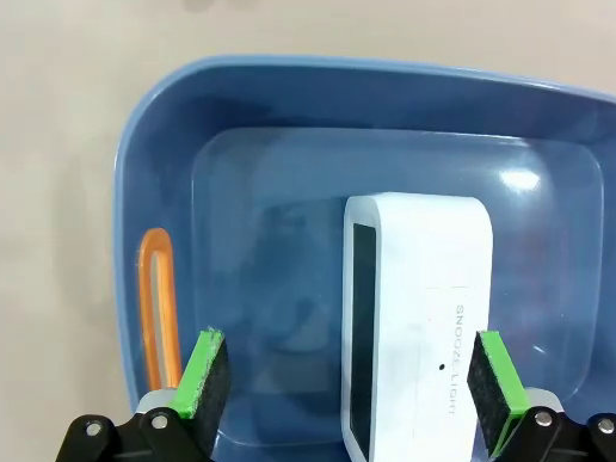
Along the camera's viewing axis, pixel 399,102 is 0.182 m out.
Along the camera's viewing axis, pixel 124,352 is 0.136 m out.
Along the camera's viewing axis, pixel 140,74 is 0.224 m out.
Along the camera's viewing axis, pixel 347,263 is 0.220 m out.
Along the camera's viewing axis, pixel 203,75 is 0.141 m out.
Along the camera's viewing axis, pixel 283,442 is 0.237 m out.
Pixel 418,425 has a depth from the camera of 0.164 m.
